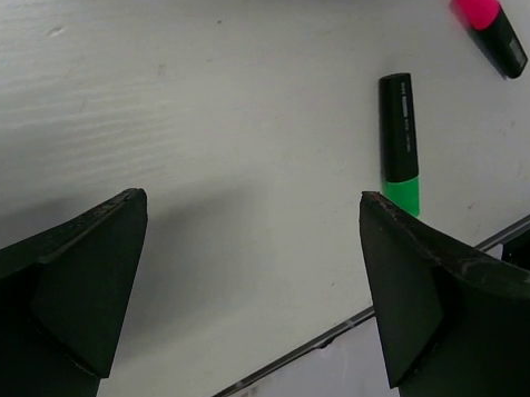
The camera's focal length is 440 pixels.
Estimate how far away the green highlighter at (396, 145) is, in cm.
30.6
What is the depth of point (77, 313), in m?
0.10
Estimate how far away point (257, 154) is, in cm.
25.3
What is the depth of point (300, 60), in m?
0.26
